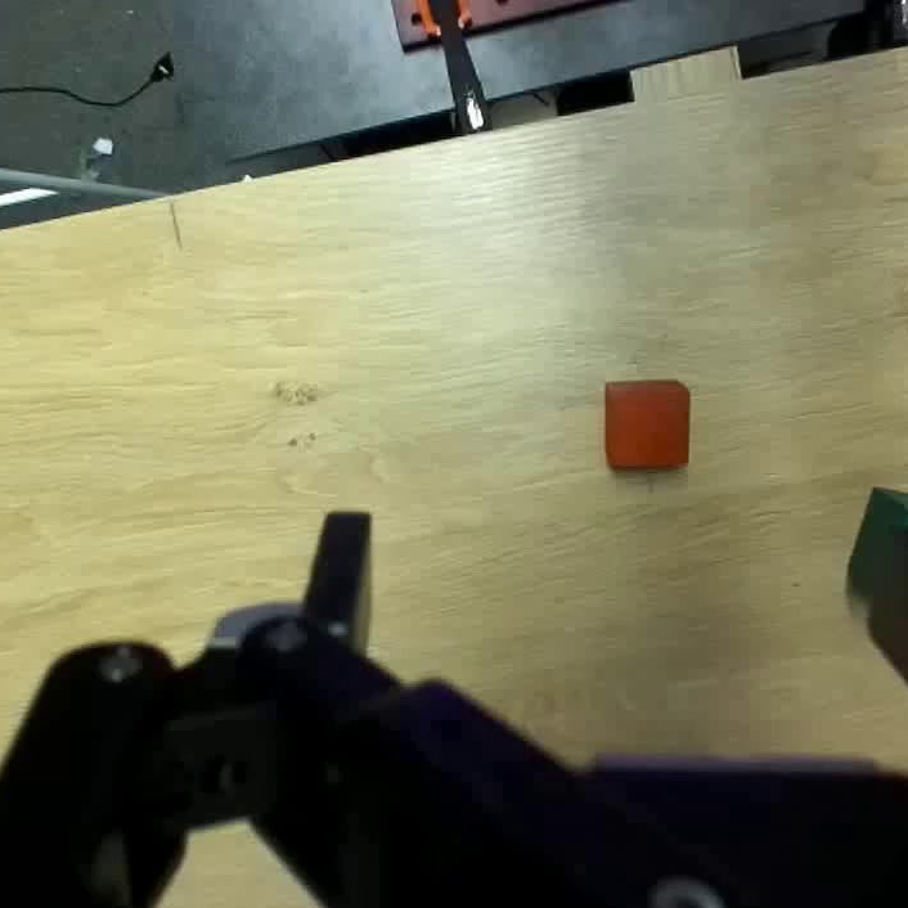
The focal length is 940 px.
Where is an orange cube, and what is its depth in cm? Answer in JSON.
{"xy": [646, 407], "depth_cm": 50.6}
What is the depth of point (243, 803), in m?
0.118
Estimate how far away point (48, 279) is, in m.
0.526
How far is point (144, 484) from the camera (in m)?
0.545
